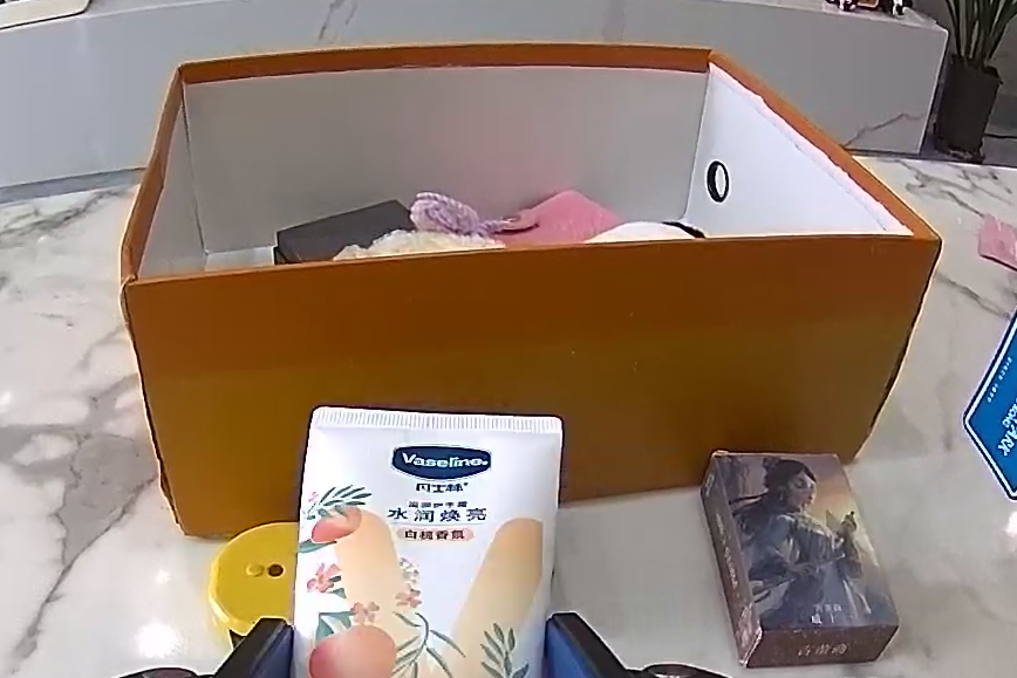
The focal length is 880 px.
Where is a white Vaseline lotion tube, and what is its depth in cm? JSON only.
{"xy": [420, 583], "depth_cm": 14.9}
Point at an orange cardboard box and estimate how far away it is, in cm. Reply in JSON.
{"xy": [537, 361], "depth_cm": 28.9}
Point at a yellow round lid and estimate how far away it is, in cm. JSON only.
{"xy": [251, 570], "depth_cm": 29.0}
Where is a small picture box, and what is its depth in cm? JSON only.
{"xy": [799, 561], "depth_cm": 29.0}
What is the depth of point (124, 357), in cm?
41.1
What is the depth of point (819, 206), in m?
0.36
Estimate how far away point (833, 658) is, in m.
0.28
